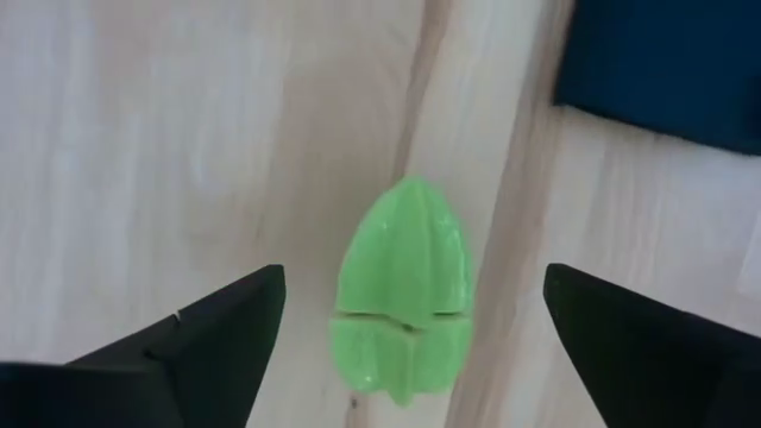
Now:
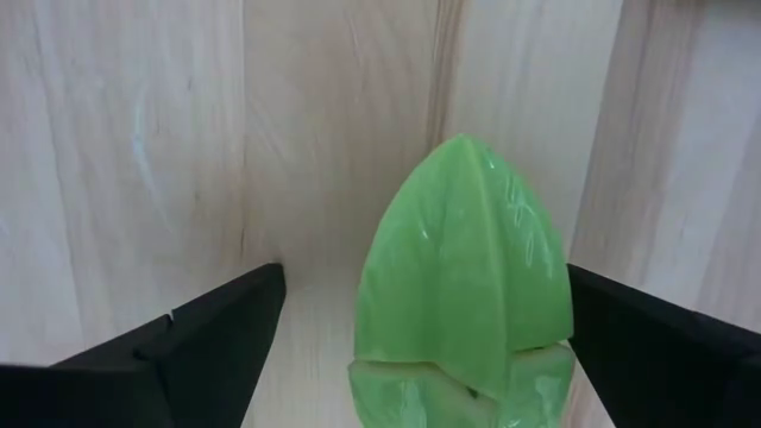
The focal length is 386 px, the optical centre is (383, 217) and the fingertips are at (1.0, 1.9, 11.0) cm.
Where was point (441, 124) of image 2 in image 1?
[402, 165]
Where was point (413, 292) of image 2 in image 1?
[372, 266]
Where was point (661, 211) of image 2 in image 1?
[541, 239]
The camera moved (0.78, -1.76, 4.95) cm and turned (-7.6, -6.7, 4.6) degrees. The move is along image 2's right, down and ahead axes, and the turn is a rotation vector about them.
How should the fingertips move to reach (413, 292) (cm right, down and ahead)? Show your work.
In image 1: (372, 266)
Lens distortion: small
Corrected for the turn = (372, 266) rotated by (7.6, 6.7, -4.6) degrees = (419, 214)
Disparity in y = 214 − 292 = -78 px
Pixels from centre = 214 − 217 = -3 px
Depth = (focal length × move down − pixels from centre × move ahead) ÷ disparity = (386 × (-1.76) − (-3) × 4.95) ÷ (-78) = (-679.36 − (-14.85)) ÷ (-78) = -664.51 ÷ (-78) = 8.5 cm
Right of the camera = (x − centre x) × depth ÷ focal length = (413 − 383) × 8.5 ÷ 386 = 0.7 cm
Down from the camera = (y − centre y) × depth ÷ focal length = (292 − 217) × 8.5 ÷ 386 = 1.7 cm
Offset = (right, down, depth) − fingertips = (0.7, 1.7, 8.5) − (1.0, 1.9, 11.0) = (-0.3, -0.2, -2.5) cm
Between the fingers? maybe
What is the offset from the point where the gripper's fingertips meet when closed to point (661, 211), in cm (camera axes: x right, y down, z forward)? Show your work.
In image 1: (541, 239)
Lens distortion: small
Corrected for the turn = (541, 239) rotated by (7.6, 6.7, -4.6) degrees = (597, 172)
Disparity in x = 597 − 661 = -64 px
Pixels from centre = 597 − 383 = 214 px
Depth = (focal length × move right − pixels from centre × move ahead) ÷ disparity = (386 × 0.78 − 214 × 4.95) ÷ (-64) = (301.08 − 1059.3) ÷ (-64) = -758.22 ÷ (-64) = 11.8 cm
Right of the camera = (x − centre x) × depth ÷ focal length = (661 − 383) × 11.8 ÷ 386 = 8.5 cm
Down from the camera = (y − centre y) × depth ÷ focal length = (211 − 217) × 11.8 ÷ 386 = -0.2 cm
Offset = (right, down, depth) − fingertips = (8.5, -0.2, 11.8) − (1.0, 1.9, 11.0) = (7.5, -2.1, 0.8) cm
Between the fingers? no
